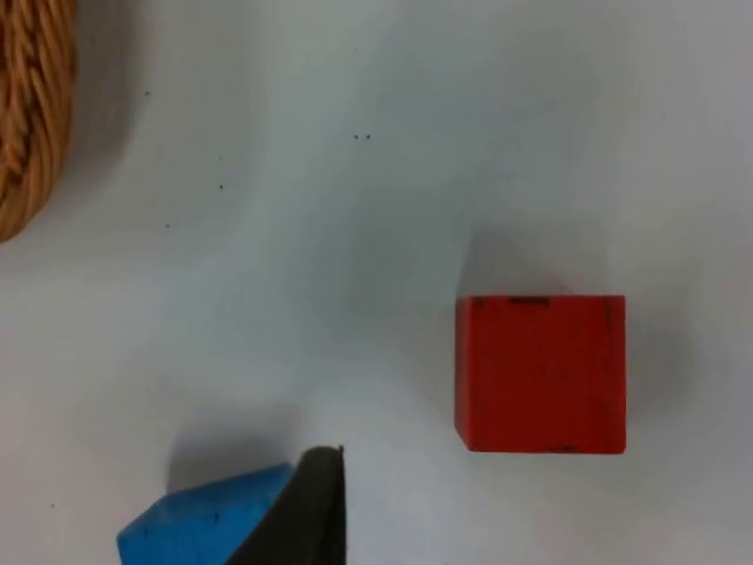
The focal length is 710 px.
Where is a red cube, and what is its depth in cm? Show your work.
Location: (542, 374)
Endpoints: (540, 296), (540, 452)
Size in pixels = 452 - 296 = 156 px
True size ~ 4.9 cm
Depth = focal length * true size / size in pixels = 710 * 4.9 / 156 = 22.3 cm
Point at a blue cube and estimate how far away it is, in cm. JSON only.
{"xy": [205, 531], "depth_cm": 22.5}
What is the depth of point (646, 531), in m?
0.269
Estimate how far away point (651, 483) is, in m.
0.270
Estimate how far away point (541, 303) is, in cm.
22.6
